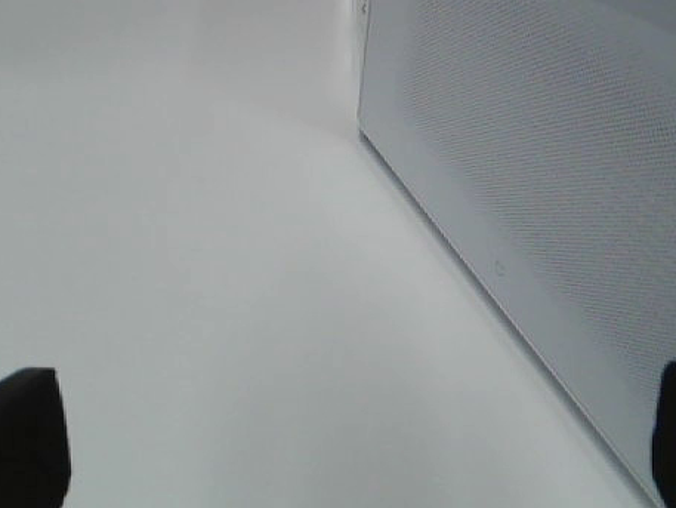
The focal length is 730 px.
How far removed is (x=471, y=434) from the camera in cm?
39.3

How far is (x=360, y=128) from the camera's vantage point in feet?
1.795

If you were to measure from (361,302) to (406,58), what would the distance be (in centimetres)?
15.3

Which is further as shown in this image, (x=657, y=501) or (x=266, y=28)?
(x=266, y=28)

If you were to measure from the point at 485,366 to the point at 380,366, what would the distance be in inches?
2.39

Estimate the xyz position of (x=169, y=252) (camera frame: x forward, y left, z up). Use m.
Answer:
(0.465, 0.106, 0.001)

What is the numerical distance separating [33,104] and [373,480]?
375 millimetres

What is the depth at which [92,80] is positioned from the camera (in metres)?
0.571

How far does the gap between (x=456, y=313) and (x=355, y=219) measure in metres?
0.096

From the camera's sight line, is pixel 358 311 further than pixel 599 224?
Yes

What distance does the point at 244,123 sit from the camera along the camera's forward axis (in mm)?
546

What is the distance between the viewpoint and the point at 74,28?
612mm

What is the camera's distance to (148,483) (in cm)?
37.1

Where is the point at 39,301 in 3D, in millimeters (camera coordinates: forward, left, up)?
(437, 174, -27)

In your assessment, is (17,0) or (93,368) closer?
(93,368)

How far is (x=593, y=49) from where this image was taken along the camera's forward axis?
1.006 feet

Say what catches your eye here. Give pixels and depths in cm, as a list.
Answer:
- white table [191,274]: 45.4 cm

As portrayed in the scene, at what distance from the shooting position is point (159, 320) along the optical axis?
1.418ft
